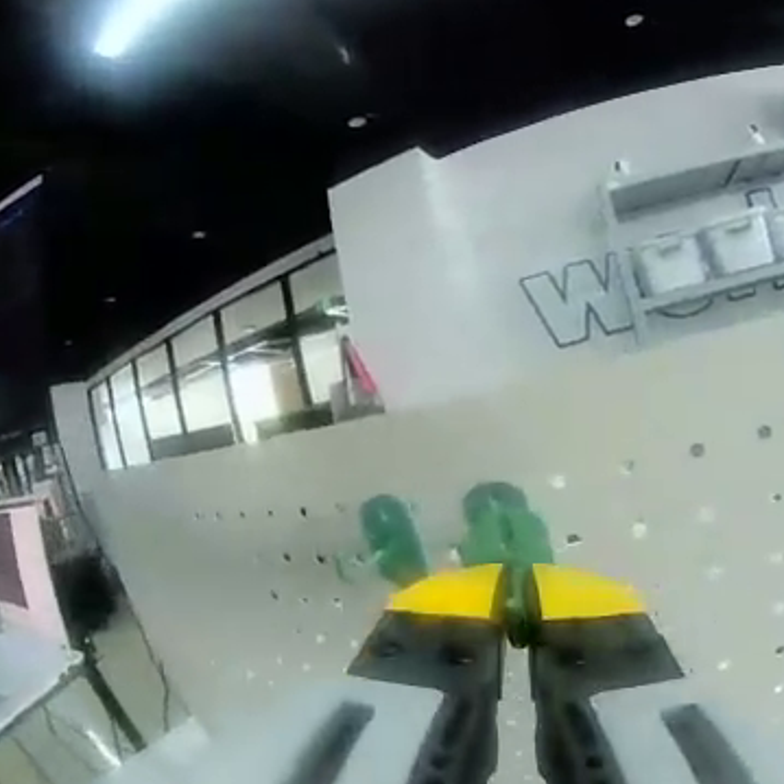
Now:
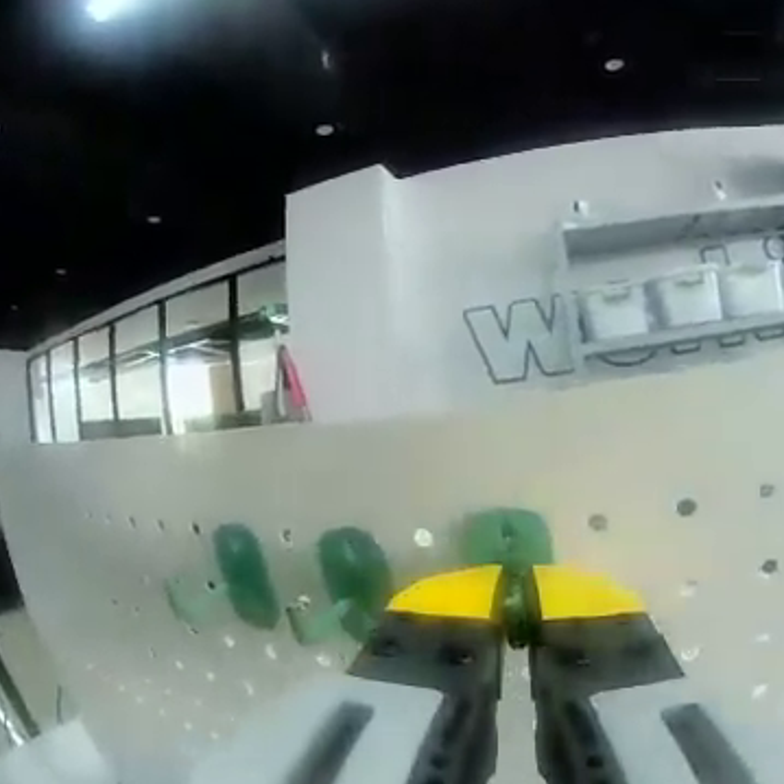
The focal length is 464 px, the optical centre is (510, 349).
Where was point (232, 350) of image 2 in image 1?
[293, 348]
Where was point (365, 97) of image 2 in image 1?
[392, 84]
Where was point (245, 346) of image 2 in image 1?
[306, 341]
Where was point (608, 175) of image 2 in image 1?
[644, 130]
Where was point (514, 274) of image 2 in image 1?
[565, 237]
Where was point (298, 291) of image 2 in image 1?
[352, 282]
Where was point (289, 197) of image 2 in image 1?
[331, 191]
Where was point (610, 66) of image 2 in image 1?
[630, 22]
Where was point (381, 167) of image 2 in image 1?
[418, 149]
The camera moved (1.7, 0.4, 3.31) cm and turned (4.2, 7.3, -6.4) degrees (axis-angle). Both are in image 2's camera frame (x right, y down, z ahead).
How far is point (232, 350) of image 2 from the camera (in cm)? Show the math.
In image 1: (293, 348)
Lens distortion: too large to triangulate
Depth ≈ 352.8 cm
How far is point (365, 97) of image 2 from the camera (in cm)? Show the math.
In image 1: (392, 84)
Lens distortion: too large to triangulate
Depth ≈ 214.6 cm
